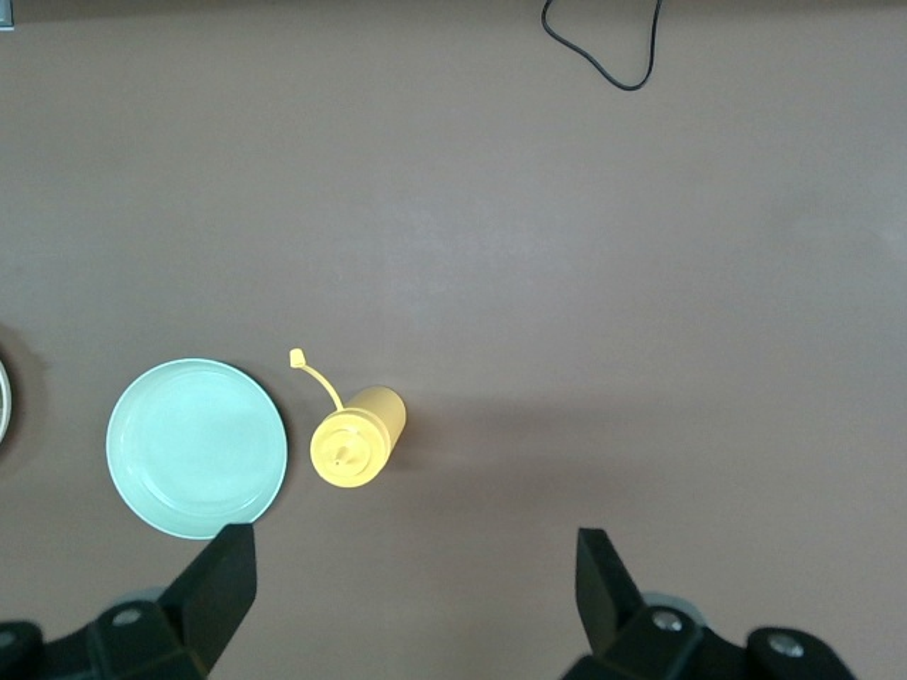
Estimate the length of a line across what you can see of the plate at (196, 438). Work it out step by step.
Real span ≈ 19.6 cm
Edge pixels: (112, 480), (278, 414)
Apparent span = √((278 − 112)² + (480 − 414)²) = 179 px
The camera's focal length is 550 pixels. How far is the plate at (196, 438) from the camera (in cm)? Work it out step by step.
Distance from the camera = focal length × real span ÷ apparent span = 550 × 19.6 ÷ 179 = 60.2 cm
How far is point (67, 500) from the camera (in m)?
0.622
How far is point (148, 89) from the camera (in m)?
0.596
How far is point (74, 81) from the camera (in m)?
0.597
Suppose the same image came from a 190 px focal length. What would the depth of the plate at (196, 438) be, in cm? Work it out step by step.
Distance from the camera = focal length × real span ÷ apparent span = 190 × 19.6 ÷ 179 = 20.8 cm
